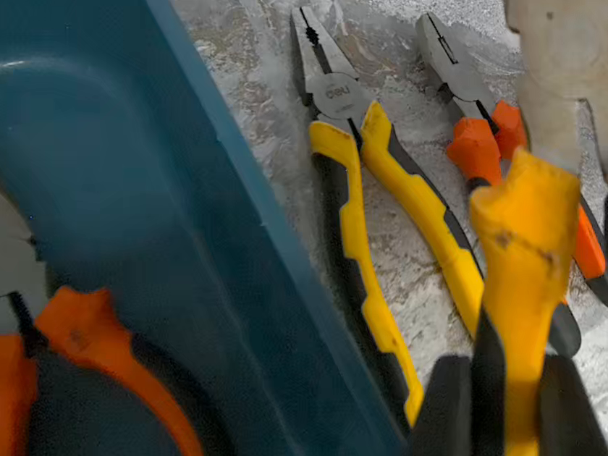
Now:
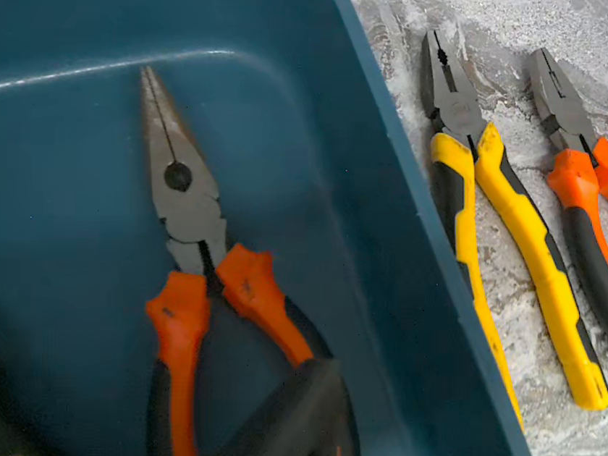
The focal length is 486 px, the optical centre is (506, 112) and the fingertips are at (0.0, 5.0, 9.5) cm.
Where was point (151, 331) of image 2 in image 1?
out of view
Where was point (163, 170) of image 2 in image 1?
out of view
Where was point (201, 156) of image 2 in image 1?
[3, 192]
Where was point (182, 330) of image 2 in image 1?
out of view
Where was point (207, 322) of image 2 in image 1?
[33, 385]
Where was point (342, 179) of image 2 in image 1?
[194, 189]
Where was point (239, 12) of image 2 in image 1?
[41, 14]
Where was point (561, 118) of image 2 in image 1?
[455, 86]
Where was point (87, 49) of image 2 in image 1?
out of view
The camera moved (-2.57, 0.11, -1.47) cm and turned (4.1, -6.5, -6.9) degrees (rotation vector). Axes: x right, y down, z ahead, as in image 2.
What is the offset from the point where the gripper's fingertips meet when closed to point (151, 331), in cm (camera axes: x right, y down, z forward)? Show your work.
Same point in image 1: out of view, so can't triangulate
Depth by eye ≈ 15.9 cm
Right of the camera ≈ -11.6 cm
Down from the camera ≈ 6.7 cm
Offset = (right, down, depth) - fingertips = (-11.6, 6.7, 15.9) - (0.0, 5.0, 9.5) = (-11.6, 1.7, 6.4) cm
Between the fingers? no
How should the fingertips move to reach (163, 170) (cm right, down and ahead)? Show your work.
Same point in image 1: out of view, so can't triangulate
Depth by eye ≈ 16.6 cm
Right of the camera = (x - centre x) × depth / focal length = (163 - 506) × 16.6 / 486 = -11.7 cm
Down from the camera = (y - centre y) × depth / focal length = (170 - 112) × 16.6 / 486 = 2.0 cm
Offset = (right, down, depth) - fingertips = (-11.7, 2.0, 16.6) - (0.0, 5.0, 9.5) = (-11.7, -3.0, 7.1) cm
Between the fingers? no
